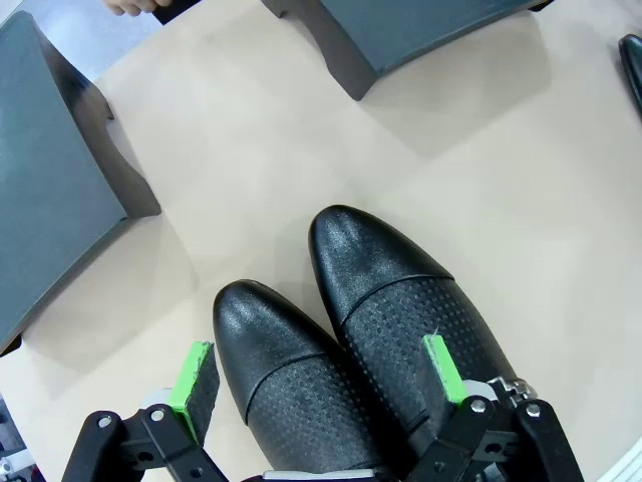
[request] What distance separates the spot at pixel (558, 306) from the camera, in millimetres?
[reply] Around 235 mm.
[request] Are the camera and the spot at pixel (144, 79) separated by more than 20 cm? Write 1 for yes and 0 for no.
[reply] 1
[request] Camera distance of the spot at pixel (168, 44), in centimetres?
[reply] 30.0 cm.
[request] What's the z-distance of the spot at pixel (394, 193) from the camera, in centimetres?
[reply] I'd estimate 25.9 cm.
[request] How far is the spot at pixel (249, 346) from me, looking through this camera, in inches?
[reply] About 8.4 in.
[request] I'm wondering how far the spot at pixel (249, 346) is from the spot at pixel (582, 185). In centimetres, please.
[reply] It's about 28.5 cm.
